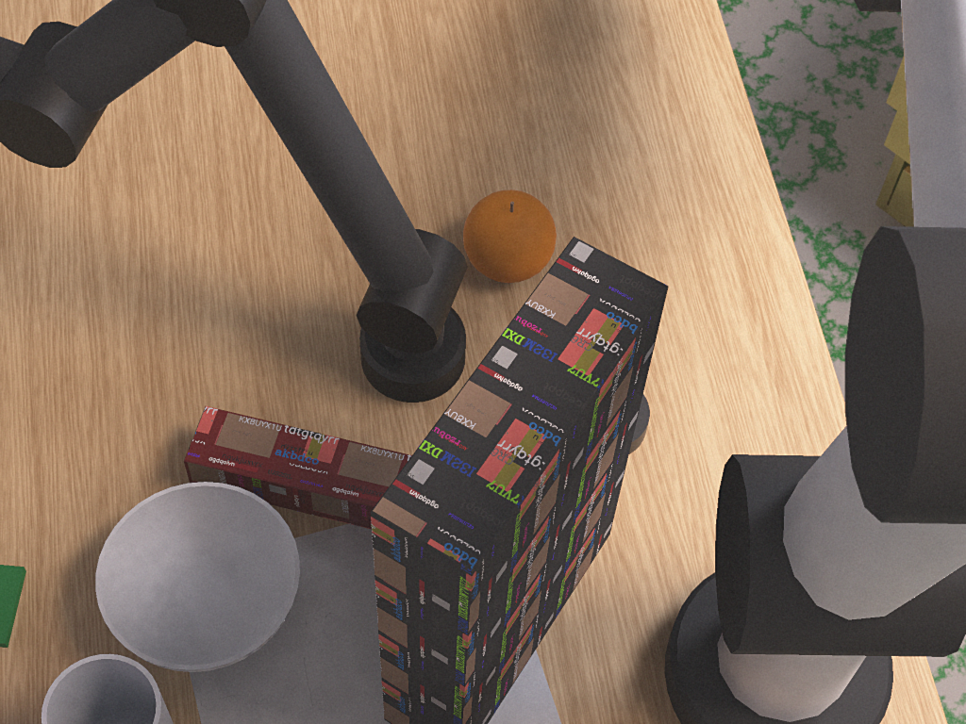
The spot at (156, 527) has a depth from the camera of 108.3 cm.
Between the bowl at (197, 576) and the spot at (402, 666), the more distant from the lens is the bowl at (197, 576).
Looking through the camera, the box at (292, 466) is about 109.4 cm away.
In this image, the depth of the spot at (34, 172) is roughly 125.9 cm.
The spot at (156, 527) and the bowl at (197, 576) are 4.3 cm apart.
Of the spot at (874, 167) and the spot at (428, 219), the one farther from the camera is the spot at (874, 167).
